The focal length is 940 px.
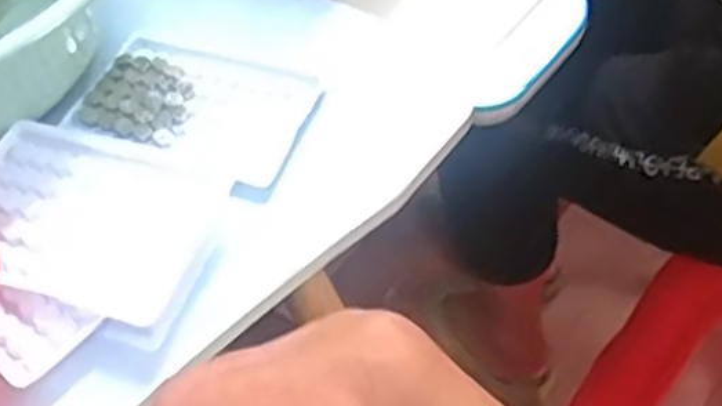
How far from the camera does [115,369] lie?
42.9 cm

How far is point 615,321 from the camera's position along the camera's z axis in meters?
1.28

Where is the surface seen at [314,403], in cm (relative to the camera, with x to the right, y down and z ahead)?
(-1.0, 4.2, 19.8)

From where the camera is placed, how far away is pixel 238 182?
0.49 metres

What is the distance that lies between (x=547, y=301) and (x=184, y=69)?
86.9cm

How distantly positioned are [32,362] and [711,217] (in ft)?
1.79

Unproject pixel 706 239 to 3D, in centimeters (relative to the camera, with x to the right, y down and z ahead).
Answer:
(28.4, 3.0, 78.0)

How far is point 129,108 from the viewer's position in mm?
533

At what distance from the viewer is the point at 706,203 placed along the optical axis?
748mm

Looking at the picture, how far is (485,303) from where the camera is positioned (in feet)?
4.04

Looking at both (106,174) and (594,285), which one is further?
(594,285)

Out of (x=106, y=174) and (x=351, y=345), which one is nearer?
(x=351, y=345)

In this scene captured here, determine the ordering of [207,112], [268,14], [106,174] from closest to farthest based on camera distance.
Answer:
[106,174] → [207,112] → [268,14]

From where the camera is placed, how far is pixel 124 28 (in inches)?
23.99

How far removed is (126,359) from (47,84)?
18.2 centimetres

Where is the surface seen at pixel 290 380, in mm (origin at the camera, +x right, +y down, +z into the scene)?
(-15, 38, 202)

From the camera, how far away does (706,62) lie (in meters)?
0.71

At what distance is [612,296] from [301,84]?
836mm

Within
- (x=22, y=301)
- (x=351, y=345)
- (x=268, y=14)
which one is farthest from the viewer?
(x=268, y=14)

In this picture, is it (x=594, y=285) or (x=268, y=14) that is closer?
(x=268, y=14)

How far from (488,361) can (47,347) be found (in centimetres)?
90.5

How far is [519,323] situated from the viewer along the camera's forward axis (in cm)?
122.7

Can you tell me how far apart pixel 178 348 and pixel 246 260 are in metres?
0.06
